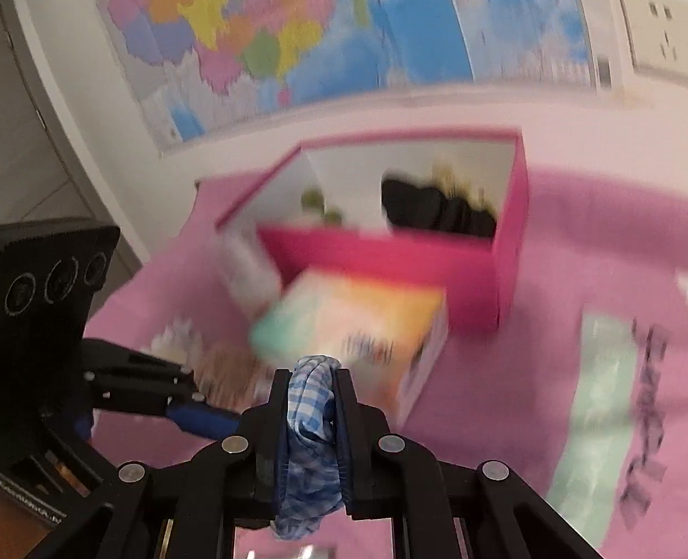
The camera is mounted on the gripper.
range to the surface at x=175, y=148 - 70.0 cm
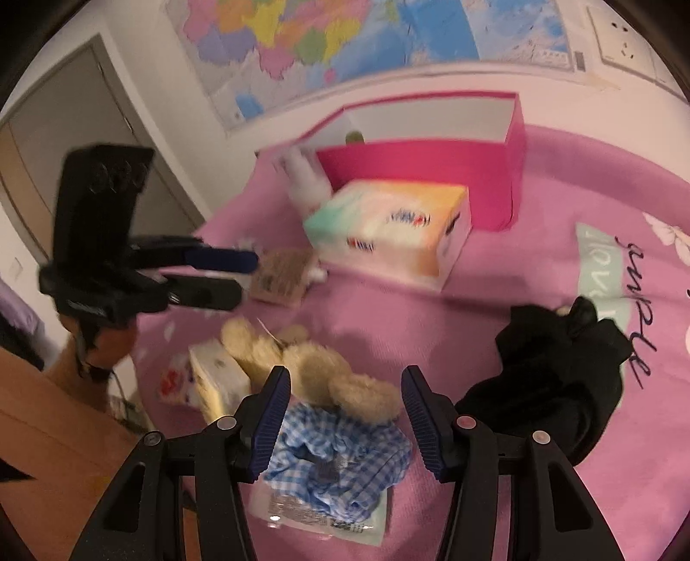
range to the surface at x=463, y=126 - 29.2 cm
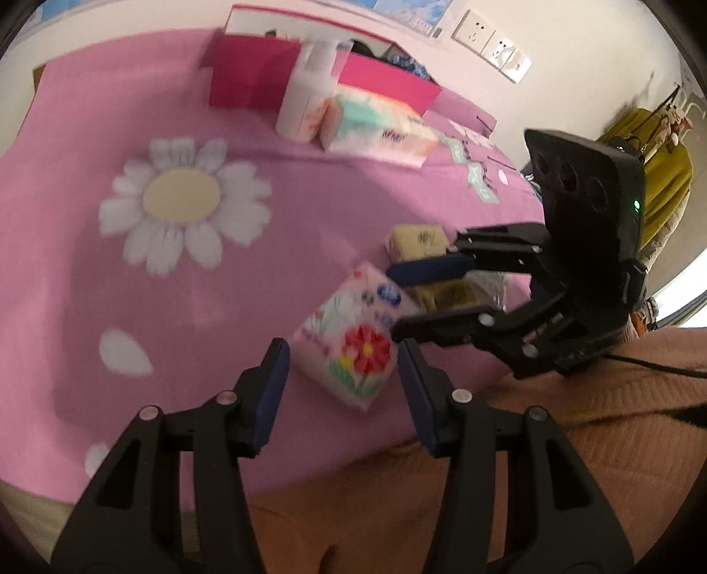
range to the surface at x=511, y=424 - 6.4 cm
